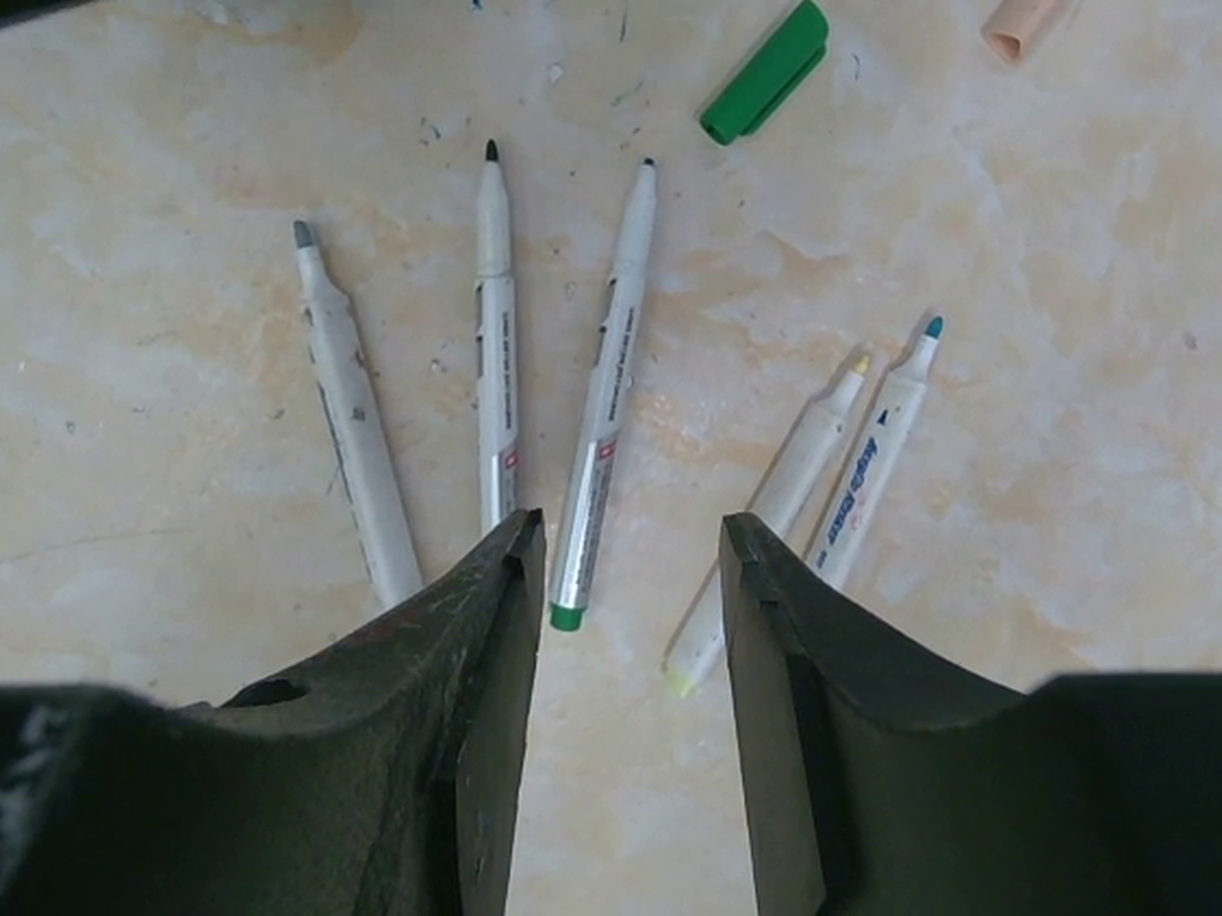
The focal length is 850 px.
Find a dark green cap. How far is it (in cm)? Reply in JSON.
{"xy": [795, 46], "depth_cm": 22.2}
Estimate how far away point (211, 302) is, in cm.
21.6
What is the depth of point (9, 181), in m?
0.204
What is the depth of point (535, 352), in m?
0.232
